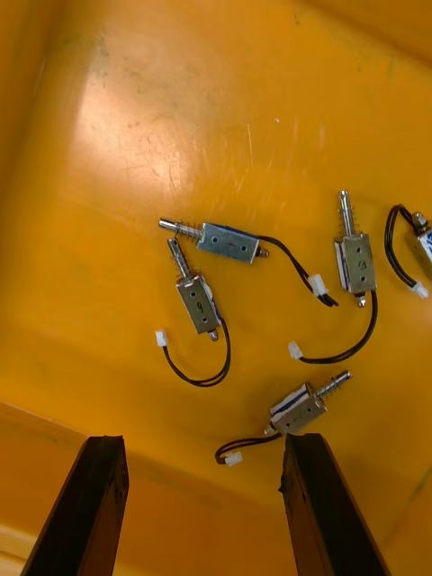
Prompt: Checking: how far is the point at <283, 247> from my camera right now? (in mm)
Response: 194 mm

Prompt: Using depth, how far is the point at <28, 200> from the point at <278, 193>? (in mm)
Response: 136 mm

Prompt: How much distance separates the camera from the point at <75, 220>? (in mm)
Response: 194 mm

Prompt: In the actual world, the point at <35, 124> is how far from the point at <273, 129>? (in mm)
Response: 124 mm

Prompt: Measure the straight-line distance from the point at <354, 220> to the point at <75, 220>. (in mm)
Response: 152 mm

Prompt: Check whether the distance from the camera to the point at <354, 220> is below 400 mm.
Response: yes

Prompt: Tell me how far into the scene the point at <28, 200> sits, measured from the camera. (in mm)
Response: 192 mm

